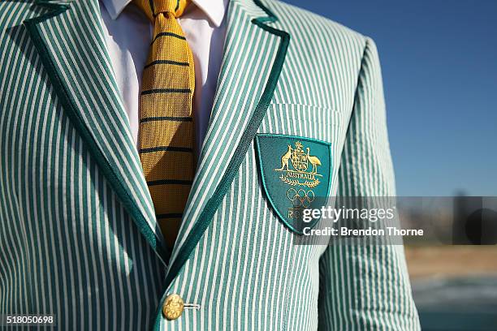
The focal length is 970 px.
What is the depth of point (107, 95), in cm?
96.5
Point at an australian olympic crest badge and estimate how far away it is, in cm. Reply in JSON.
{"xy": [294, 175], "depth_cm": 101.4}
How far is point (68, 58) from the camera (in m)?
0.998
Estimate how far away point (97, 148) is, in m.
0.953
